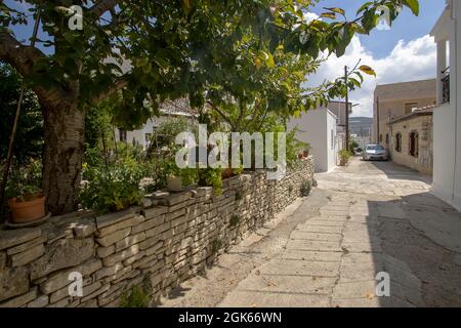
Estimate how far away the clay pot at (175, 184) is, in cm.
394.9
